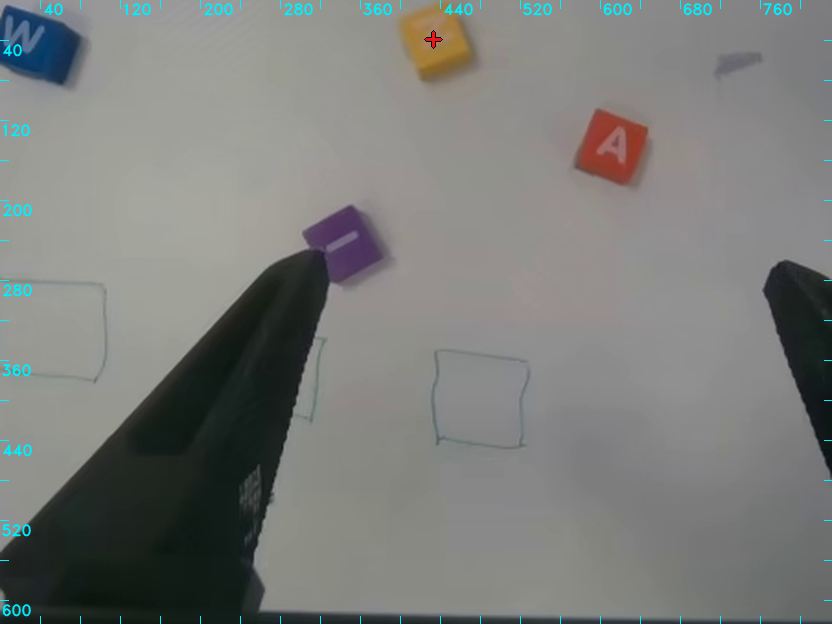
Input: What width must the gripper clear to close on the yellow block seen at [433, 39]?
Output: In reality, the yellow block seen at [433, 39] is 0.033 metres wide.
